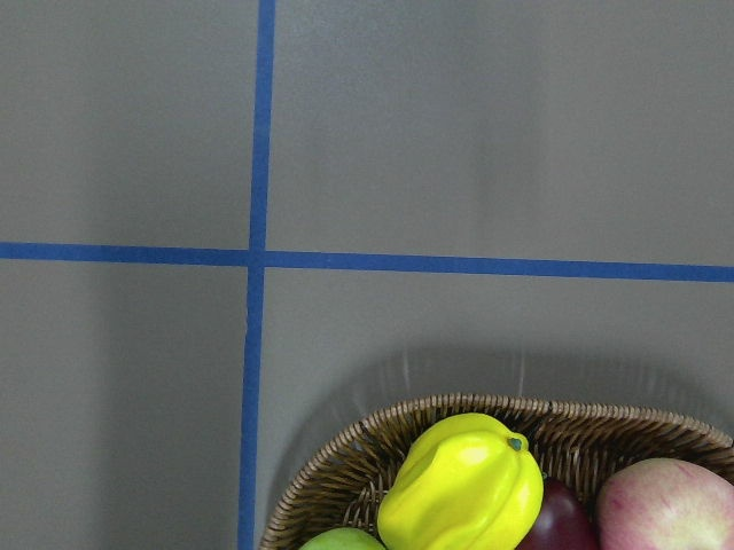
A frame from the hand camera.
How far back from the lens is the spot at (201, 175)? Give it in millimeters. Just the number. 324
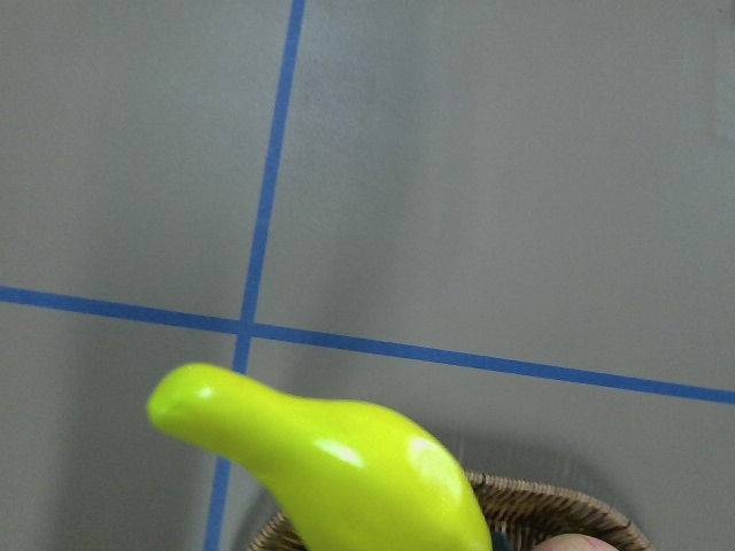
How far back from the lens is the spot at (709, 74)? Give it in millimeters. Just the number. 470
